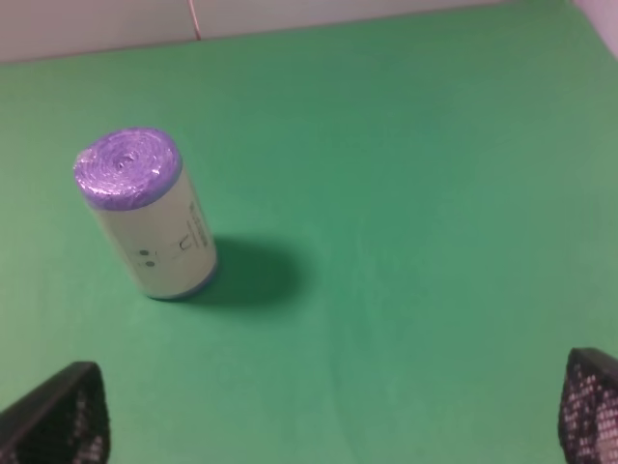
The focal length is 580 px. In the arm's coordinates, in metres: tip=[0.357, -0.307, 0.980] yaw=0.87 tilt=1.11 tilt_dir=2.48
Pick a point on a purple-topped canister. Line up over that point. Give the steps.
Purple-topped canister: at (131, 178)
Spot straight below the gripper: below the picture
Offset right in the picture ~ -0.118 m
Offset up in the picture ~ 0.200 m
Picture right, in the arm's axes = (cos(yaw), sin(yaw)) = (cos(0.87), sin(0.87)) = (0.645, 0.764)
Picture up, in the arm's axes = (-sin(yaw), cos(yaw)) = (-0.764, 0.645)
Move = offset right * picture right + offset up * picture up = -0.118 * (0.645, 0.764) + 0.200 * (-0.764, 0.645) = (-0.229, 0.039) m
Target = tip + move = (0.357, -0.307) + (-0.229, 0.039) = (0.128, -0.268) m
Length of the move = sqrt((-0.229)**2 + 0.039**2) = 0.232 m
Lined up before the move (within 0.02 m)? 0.232 >= 0.02, so no
